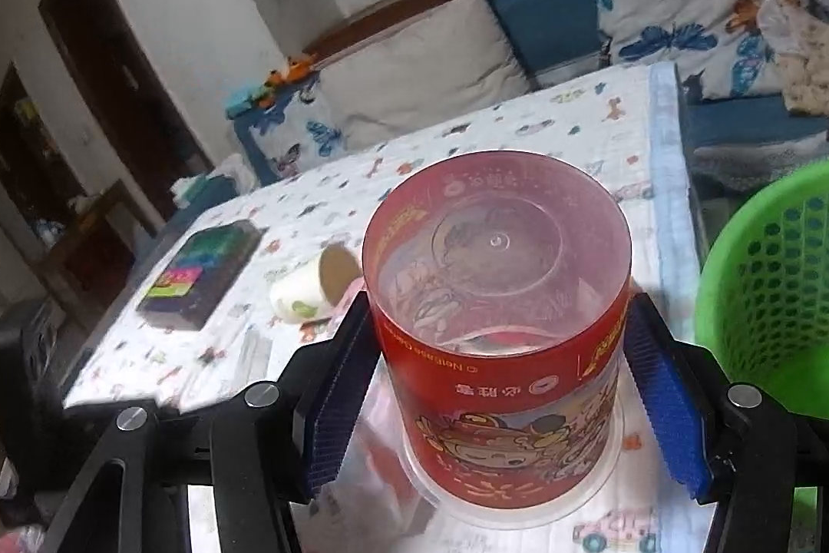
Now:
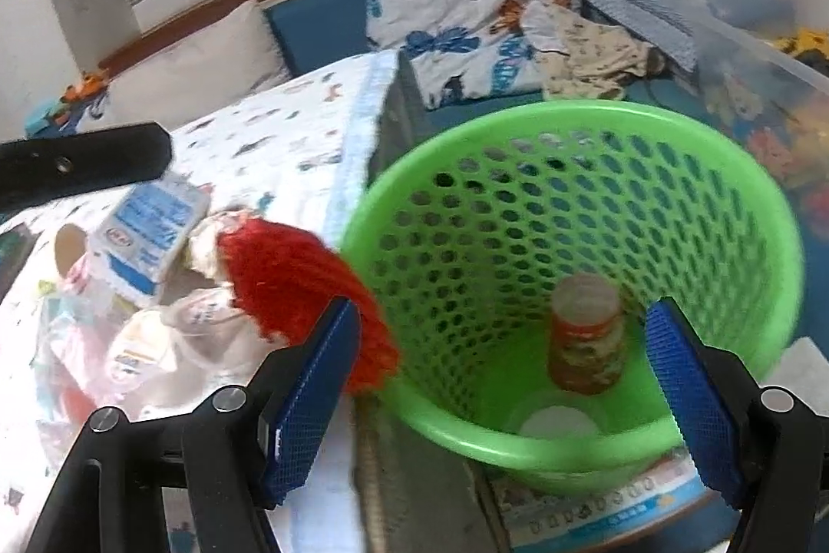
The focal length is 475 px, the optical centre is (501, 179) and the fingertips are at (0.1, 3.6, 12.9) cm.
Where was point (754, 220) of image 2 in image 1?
out of view
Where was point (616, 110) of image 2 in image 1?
out of view
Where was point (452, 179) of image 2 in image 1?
[778, 228]
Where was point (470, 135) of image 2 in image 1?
[800, 186]
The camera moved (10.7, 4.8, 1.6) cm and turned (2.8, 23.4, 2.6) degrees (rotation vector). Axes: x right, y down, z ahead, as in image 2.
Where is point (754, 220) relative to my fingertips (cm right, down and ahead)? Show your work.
Same point in image 1: out of view, so can't triangulate
Depth by eye ≈ 26.1 cm
Right of the camera ≈ 15.6 cm
Down from the camera ≈ 2.5 cm
Offset = (right, down, depth) − fingertips = (15.6, 2.5, 26.1) − (0.1, 3.6, 12.9) = (15.5, -1.1, 13.2) cm
If I closed now, would that point be between the fingertips? no
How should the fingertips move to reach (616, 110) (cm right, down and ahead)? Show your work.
Same point in image 1: out of view, so can't triangulate
Depth by eye ≈ 34.7 cm
Right of the camera ≈ 8.7 cm
Down from the camera ≈ -5.2 cm
Offset = (right, down, depth) − fingertips = (8.7, -5.2, 34.7) − (0.1, 3.6, 12.9) = (8.6, -8.8, 21.8) cm
If I closed now, would that point be between the fingertips? no
